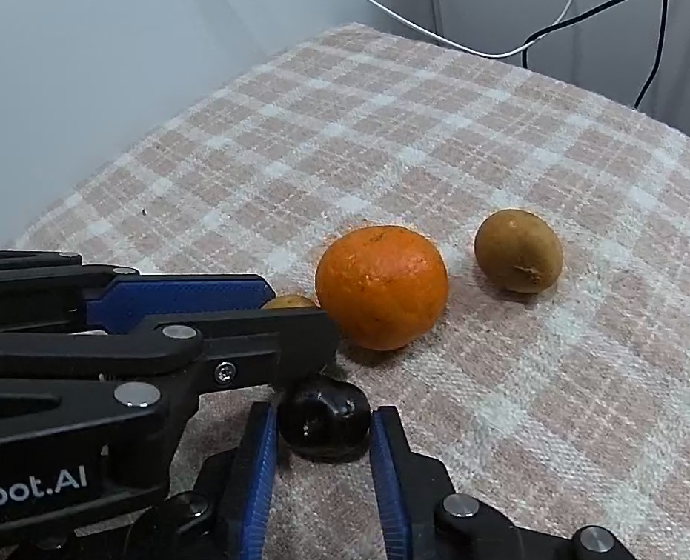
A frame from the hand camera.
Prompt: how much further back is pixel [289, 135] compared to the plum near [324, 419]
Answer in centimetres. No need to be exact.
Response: 12

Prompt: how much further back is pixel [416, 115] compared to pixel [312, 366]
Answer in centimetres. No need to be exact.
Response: 10

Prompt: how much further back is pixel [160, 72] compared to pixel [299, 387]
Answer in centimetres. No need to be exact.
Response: 14

